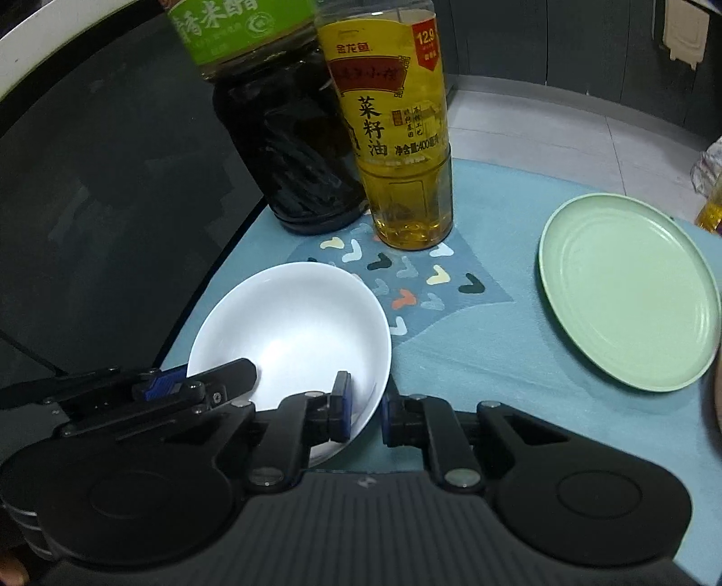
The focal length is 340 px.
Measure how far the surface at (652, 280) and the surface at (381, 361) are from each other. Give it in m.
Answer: 0.190
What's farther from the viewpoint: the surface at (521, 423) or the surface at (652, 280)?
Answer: surface at (652, 280)
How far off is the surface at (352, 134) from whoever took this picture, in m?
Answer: 0.157
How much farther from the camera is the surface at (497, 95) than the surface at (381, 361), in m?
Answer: 1.084
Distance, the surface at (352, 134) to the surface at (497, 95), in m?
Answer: 1.480
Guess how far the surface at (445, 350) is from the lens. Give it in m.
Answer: 0.177
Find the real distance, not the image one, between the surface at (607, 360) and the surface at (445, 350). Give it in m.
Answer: 0.092
